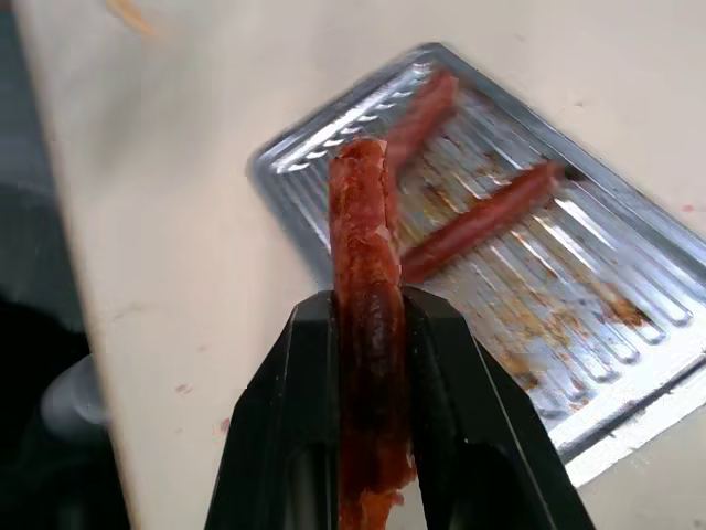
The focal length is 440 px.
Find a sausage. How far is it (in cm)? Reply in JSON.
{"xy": [531, 188], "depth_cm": 19.7}
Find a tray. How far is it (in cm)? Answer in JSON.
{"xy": [585, 297], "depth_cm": 18.4}
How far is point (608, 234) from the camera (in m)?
0.189
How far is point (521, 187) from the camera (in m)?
0.198
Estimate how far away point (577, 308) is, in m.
0.183
